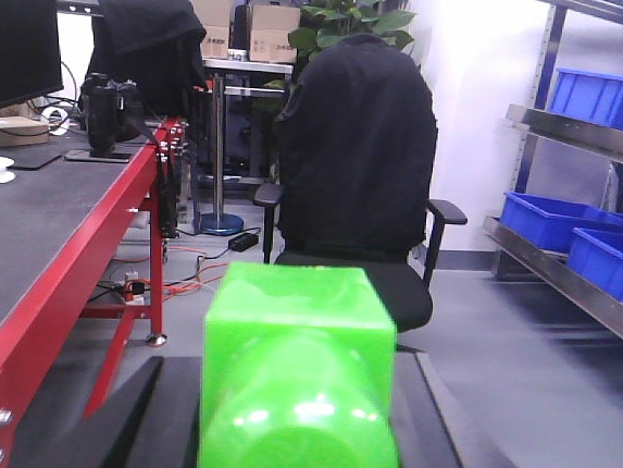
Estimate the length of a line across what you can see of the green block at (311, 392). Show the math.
Physical size ≈ 3.3 cm
Endpoints: (200, 392), (391, 392)
Apparent size = 391 - 200 = 191 px
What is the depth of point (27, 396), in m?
0.695
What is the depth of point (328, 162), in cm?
197.6
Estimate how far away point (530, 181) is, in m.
2.910
